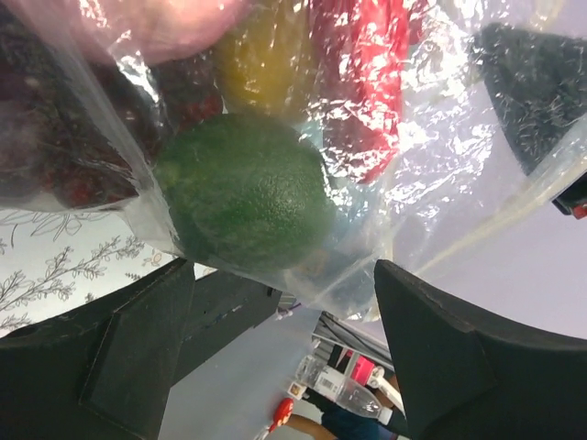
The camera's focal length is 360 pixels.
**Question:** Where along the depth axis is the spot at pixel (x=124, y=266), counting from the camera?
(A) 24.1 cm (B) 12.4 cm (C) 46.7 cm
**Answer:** A

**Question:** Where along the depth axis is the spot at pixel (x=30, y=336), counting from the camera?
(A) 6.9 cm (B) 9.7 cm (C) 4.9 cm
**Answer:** A

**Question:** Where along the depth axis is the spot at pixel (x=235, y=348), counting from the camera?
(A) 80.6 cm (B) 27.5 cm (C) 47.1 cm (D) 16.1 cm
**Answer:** C

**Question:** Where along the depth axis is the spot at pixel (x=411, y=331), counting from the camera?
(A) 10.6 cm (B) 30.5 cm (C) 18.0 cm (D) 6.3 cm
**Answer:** A

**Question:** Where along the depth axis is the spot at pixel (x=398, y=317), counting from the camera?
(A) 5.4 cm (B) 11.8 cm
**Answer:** B

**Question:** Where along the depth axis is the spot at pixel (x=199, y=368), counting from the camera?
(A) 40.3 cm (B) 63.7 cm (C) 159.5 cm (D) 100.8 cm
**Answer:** A

